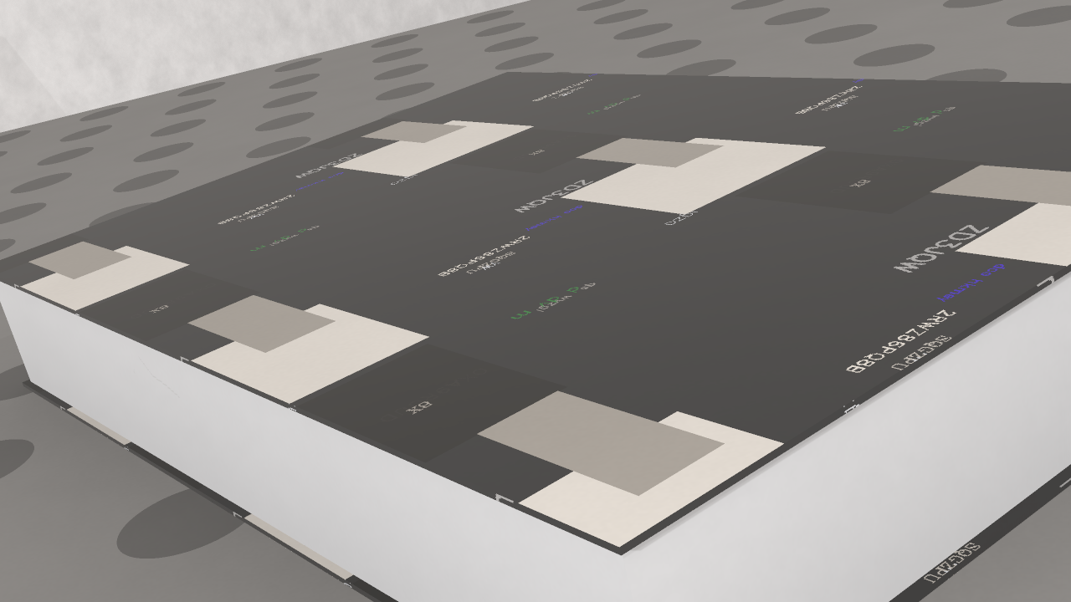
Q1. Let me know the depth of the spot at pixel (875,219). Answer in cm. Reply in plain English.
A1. The camera is 21.2 centimeters from the spot at pixel (875,219).

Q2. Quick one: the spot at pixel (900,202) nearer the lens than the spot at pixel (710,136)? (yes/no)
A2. yes

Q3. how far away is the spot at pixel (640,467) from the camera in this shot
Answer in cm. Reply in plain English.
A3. Approximately 15.4 centimeters.

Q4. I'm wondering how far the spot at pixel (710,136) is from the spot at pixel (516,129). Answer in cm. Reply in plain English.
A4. It comes to 6.1 centimeters.

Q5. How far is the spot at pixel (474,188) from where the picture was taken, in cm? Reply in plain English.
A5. The spot at pixel (474,188) sits about 28.4 centimeters away.

